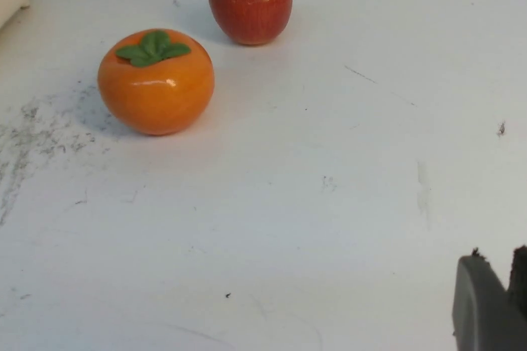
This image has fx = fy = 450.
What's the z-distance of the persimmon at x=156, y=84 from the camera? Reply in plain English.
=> I'd say 318 mm.
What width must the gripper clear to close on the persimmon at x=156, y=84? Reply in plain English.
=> The persimmon at x=156, y=84: about 81 mm.
